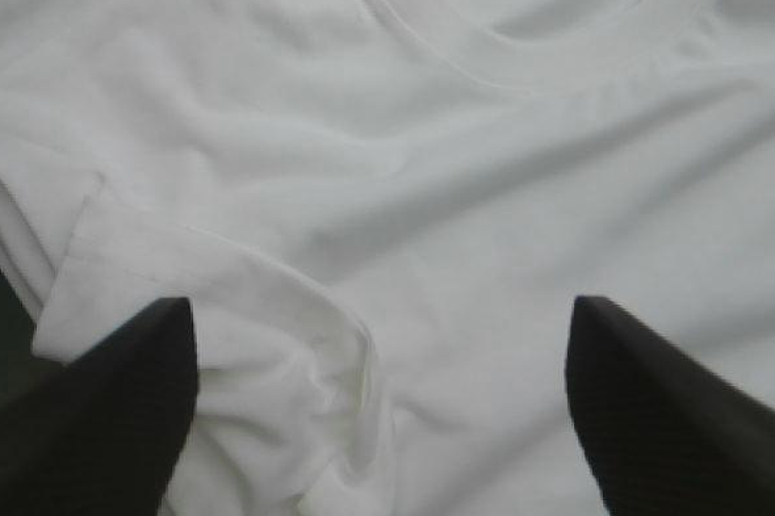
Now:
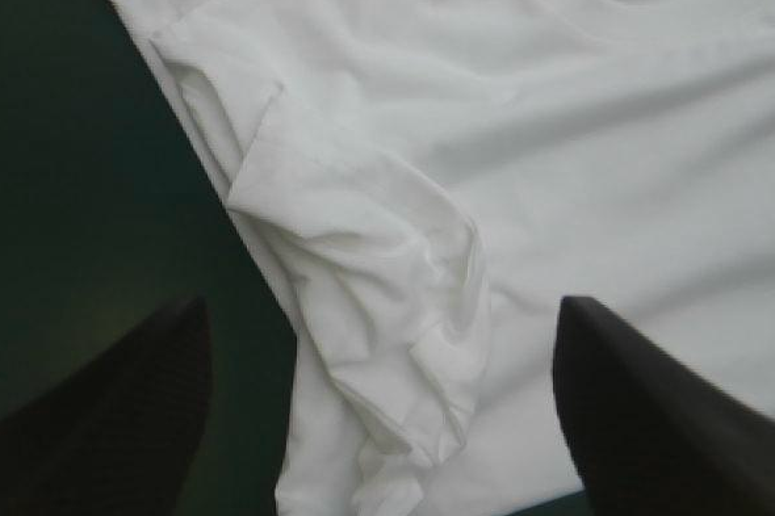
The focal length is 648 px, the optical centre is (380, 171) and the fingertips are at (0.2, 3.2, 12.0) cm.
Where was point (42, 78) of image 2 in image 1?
out of view
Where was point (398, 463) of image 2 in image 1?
out of view
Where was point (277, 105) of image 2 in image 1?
[96, 208]
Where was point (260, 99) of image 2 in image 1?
[73, 199]
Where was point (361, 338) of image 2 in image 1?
[234, 497]
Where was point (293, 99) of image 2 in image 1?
[120, 193]
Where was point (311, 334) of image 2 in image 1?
[171, 505]
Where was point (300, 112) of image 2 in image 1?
[128, 212]
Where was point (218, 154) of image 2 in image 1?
[25, 273]
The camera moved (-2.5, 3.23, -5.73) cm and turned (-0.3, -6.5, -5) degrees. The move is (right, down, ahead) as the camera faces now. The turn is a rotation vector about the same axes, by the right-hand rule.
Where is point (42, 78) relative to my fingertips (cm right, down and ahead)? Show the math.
In image 1: out of view, so can't triangulate
Depth by eye ≈ 31.2 cm
Right of the camera ≈ -16.1 cm
Down from the camera ≈ -4.4 cm
Offset = (right, down, depth) − fingertips = (-16.1, -4.4, 31.2) − (0.2, 3.2, 12.0) = (-16.3, -7.6, 19.2) cm
Would the fingertips close on that exact spot? no
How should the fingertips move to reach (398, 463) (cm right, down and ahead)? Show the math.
In image 1: out of view, so can't triangulate
Depth by eye ≈ 30.0 cm
Right of the camera = (x − centre x) × depth ÷ focal length = (398 − 380) × 30.0 ÷ 648 = 0.8 cm
Down from the camera = (y − centre y) × depth ÷ focal length = (463 − 171) × 30.0 ÷ 648 = 13.5 cm
Offset = (right, down, depth) − fingertips = (0.8, 13.5, 30.0) − (0.2, 3.2, 12.0) = (0.6, 10.3, 18.0) cm
Would the fingertips close on that exact spot? no
